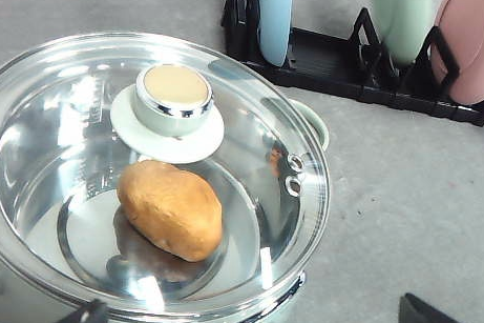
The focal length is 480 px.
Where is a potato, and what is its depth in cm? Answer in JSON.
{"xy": [170, 204], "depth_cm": 34.4}
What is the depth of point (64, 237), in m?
0.37
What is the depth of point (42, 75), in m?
0.34
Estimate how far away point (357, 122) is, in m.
0.65
